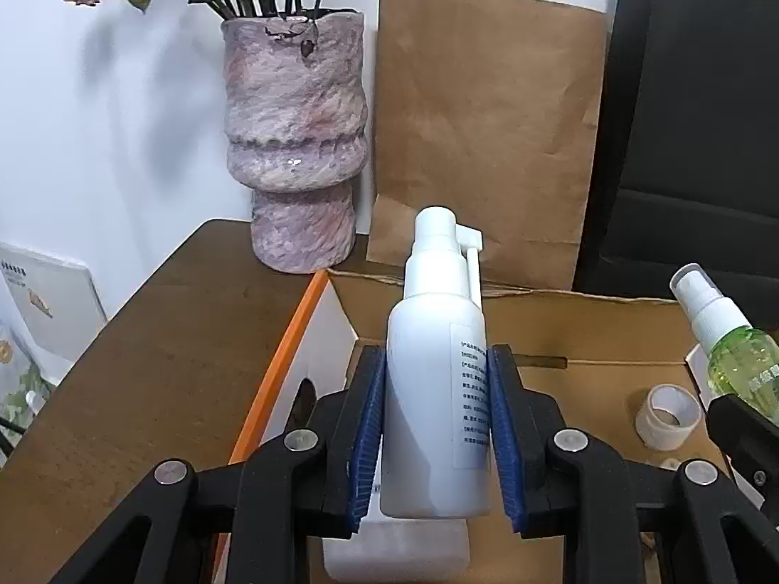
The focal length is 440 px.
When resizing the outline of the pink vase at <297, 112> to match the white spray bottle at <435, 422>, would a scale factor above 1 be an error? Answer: yes
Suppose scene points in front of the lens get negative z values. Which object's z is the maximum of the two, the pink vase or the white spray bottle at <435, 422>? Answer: the white spray bottle
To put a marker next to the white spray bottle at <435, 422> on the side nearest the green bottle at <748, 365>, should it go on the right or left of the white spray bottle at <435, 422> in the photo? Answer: right
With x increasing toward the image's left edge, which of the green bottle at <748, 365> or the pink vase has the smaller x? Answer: the green bottle
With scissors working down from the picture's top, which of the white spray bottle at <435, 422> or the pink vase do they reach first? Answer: the pink vase
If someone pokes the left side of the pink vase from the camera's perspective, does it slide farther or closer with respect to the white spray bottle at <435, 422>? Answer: closer
